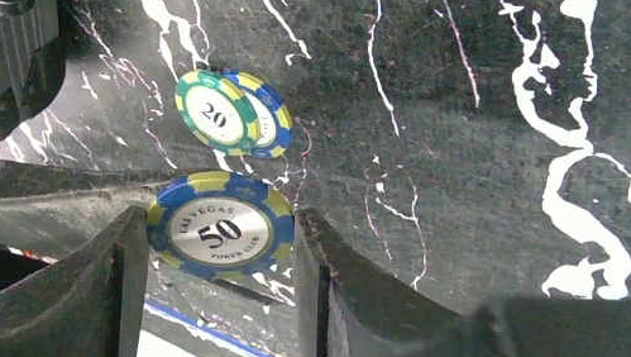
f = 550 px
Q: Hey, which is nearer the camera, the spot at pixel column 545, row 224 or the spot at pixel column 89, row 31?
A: the spot at pixel column 545, row 224
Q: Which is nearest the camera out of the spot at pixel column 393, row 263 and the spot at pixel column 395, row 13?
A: the spot at pixel column 395, row 13
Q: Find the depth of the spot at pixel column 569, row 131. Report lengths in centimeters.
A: 15.6 cm
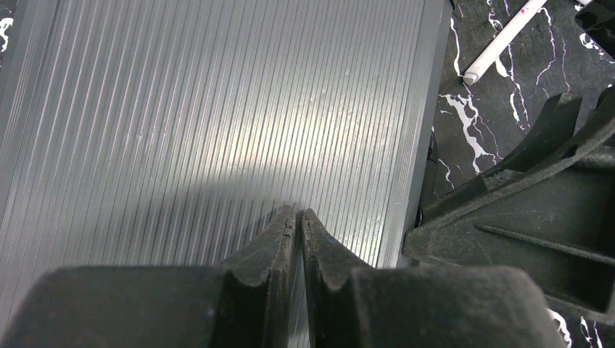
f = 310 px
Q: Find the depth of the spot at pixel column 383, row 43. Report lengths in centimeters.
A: 15.7 cm
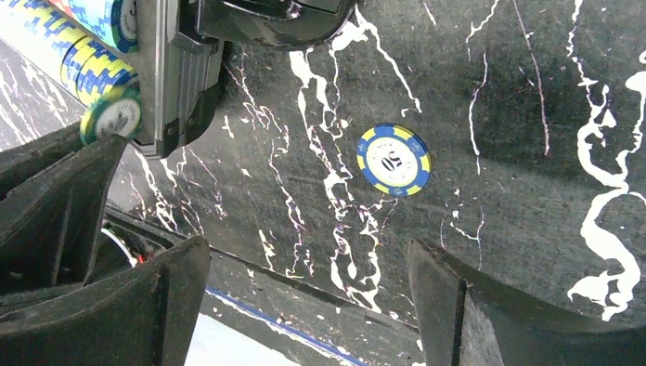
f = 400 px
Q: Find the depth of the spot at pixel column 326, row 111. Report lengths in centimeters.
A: 21.4 cm
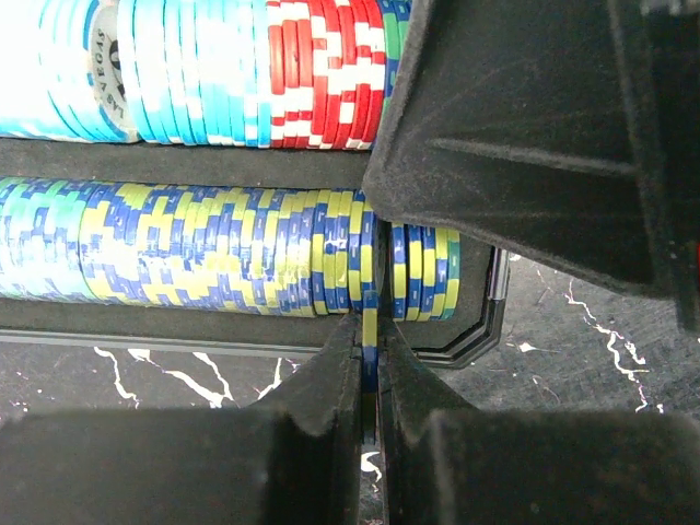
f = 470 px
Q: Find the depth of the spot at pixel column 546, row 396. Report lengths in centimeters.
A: 21.2 cm
